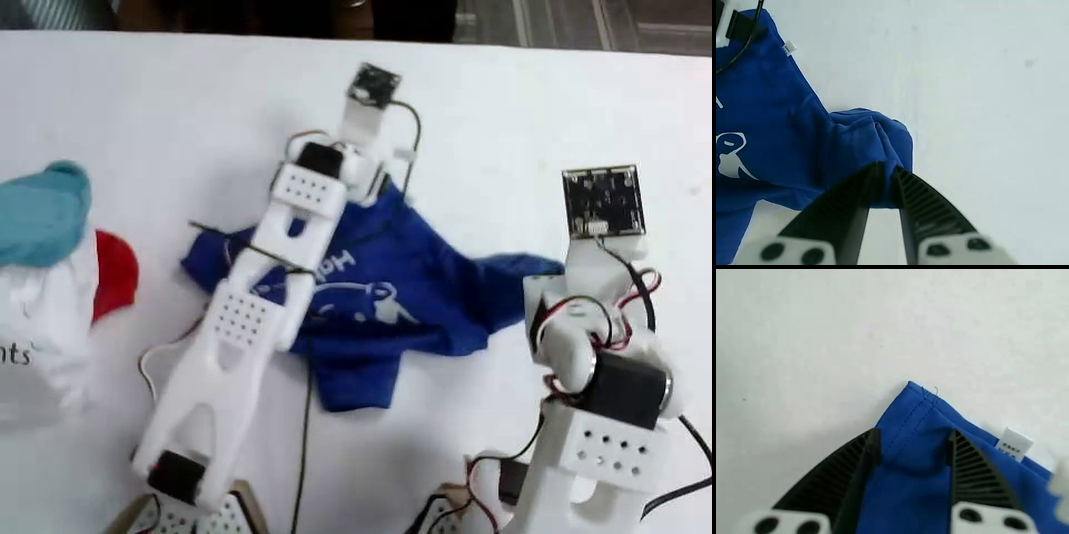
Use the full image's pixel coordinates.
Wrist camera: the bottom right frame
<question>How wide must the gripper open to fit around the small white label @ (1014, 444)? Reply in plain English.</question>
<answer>The estimated width of the small white label @ (1014, 444) is 1.6cm.</answer>
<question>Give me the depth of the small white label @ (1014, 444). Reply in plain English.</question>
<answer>The camera is separated from the small white label @ (1014, 444) by 13.8cm.</answer>
